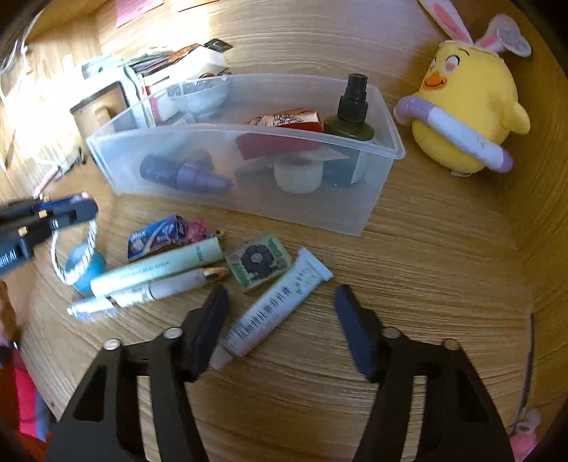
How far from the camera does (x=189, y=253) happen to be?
0.428 ft

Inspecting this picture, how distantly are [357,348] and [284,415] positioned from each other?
0.055 metres

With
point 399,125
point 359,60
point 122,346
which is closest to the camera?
point 122,346

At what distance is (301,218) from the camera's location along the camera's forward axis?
15.4 cm

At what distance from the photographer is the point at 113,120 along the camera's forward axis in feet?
0.502

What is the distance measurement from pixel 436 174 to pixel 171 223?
0.276 m

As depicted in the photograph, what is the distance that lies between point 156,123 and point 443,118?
317 millimetres

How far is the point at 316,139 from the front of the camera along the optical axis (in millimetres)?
98

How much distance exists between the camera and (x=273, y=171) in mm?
126

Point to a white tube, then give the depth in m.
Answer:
[277,306], 0.113 m

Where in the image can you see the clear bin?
[249, 199]

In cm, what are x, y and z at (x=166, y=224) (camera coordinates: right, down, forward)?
(-8.7, -0.9, 15.2)

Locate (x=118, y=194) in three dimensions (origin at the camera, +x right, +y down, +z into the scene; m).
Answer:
(-0.181, -0.046, 0.193)

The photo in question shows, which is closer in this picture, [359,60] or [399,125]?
[359,60]

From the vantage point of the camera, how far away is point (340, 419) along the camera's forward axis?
8.1 cm

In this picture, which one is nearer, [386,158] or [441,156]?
[386,158]

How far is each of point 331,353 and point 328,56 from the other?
0.367 meters

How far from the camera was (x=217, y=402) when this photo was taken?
0.088 meters

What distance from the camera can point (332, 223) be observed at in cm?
14.8
